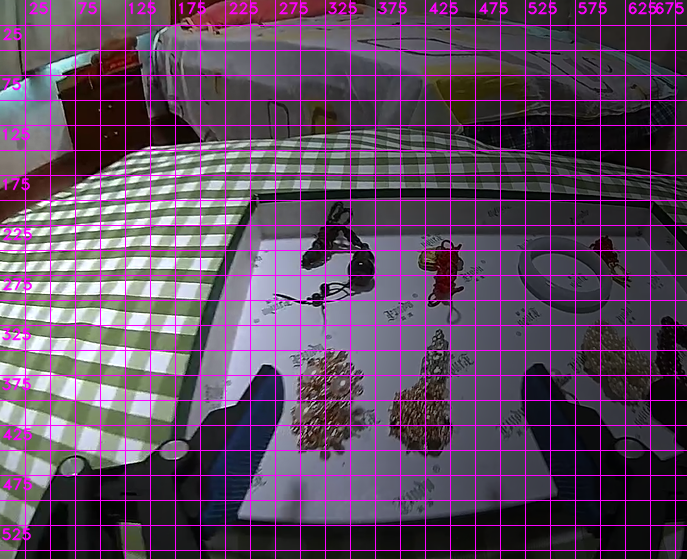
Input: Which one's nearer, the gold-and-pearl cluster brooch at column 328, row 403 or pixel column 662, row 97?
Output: The gold-and-pearl cluster brooch at column 328, row 403
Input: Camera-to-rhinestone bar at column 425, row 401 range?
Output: 17.1 cm
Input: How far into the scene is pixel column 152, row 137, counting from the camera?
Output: 182.7 cm
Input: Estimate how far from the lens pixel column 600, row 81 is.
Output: 82.1 cm
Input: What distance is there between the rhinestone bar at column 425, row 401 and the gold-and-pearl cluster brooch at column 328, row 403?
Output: 4.5 cm
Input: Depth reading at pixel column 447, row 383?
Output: 18.6 cm
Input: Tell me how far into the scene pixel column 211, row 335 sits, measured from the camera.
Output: 18.5 cm
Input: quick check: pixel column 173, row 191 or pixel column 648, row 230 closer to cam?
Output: Pixel column 648, row 230
